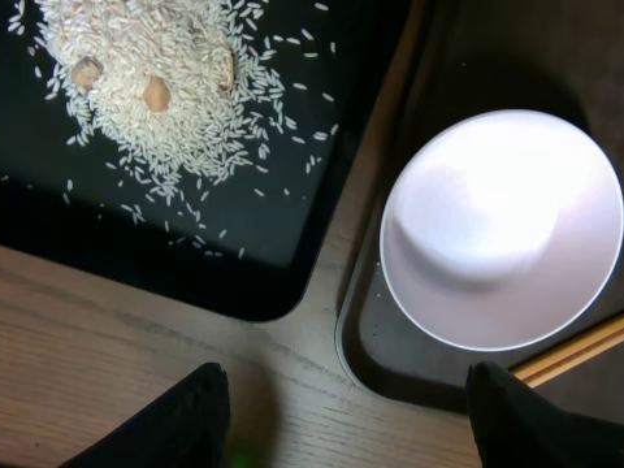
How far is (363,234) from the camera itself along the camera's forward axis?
0.25 metres

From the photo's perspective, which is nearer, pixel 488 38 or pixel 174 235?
pixel 488 38

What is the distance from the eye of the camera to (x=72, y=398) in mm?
283

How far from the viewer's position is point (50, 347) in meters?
0.27

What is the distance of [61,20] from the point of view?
219mm

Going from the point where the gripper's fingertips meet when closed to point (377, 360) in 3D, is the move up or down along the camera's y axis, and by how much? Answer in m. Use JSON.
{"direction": "down", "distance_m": 0.047}

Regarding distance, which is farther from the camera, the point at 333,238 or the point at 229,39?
the point at 333,238

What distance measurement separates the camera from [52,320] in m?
0.27

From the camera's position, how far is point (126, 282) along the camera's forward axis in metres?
0.22

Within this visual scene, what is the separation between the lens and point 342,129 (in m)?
0.23

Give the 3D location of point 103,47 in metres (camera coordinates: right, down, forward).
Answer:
(-0.105, -0.095, 0.221)

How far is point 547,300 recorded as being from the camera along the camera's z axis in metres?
0.22

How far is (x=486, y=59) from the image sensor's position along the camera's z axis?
217 mm

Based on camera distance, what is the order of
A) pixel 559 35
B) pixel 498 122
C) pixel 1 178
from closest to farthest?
pixel 498 122
pixel 559 35
pixel 1 178

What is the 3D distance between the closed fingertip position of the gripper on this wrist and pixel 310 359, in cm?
18.3

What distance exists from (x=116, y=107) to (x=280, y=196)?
3.82 inches

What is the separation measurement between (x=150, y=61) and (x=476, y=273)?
0.21 metres

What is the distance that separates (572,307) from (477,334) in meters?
0.05

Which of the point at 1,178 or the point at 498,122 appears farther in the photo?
the point at 1,178

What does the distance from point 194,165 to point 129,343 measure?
12.2 centimetres

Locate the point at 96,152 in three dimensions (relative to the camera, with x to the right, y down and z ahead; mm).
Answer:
(-116, -44, 237)

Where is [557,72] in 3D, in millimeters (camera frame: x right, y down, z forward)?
(133, -88, 217)

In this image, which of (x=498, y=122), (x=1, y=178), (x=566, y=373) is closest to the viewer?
(x=498, y=122)

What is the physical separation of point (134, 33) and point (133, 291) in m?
0.14

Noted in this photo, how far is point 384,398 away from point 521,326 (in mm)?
96

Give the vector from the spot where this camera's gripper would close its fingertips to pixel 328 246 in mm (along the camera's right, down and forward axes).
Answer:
(3, -27, 155)

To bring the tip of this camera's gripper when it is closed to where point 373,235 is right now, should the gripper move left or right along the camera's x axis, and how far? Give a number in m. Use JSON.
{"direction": "right", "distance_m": 0.030}
